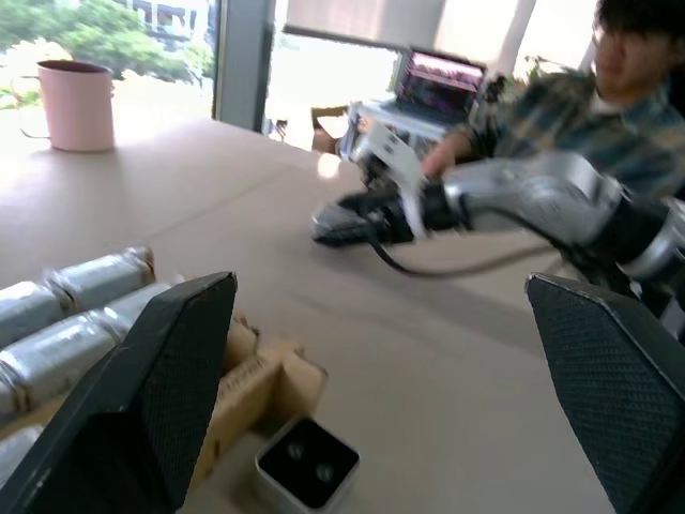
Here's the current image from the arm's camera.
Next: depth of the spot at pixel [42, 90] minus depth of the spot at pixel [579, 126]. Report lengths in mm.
-406 millimeters

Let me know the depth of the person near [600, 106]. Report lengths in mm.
874 millimeters

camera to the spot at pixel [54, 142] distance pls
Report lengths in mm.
517 millimeters

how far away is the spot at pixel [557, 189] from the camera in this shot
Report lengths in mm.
315 millimeters

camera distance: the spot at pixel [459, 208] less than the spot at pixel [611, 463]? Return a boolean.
false

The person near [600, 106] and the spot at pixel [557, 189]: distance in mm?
722 millimeters

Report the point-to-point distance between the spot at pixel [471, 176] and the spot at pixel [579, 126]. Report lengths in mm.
704 millimeters

